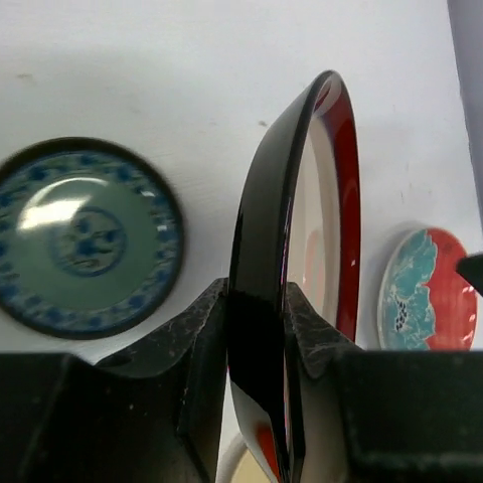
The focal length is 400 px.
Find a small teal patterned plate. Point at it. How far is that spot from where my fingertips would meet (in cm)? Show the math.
Where the fingertips would meet: pixel (256, 289), depth: about 14.9 cm
Small teal patterned plate: pixel (75, 247), depth: about 29.9 cm
Forward = object depth - fingertip depth = 29.9 - 14.9 = 15.0 cm
Right of the fingertips: about -14.3 cm
Down from the fingertips: about -1.5 cm
Distance = sqrt(forward^2 + right^2 + down^2) = sqrt(15.0^2 + (-14.3)^2 + (-1.5)^2) = 20.8 cm
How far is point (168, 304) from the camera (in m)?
0.34
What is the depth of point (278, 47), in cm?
41.3
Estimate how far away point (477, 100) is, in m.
0.65
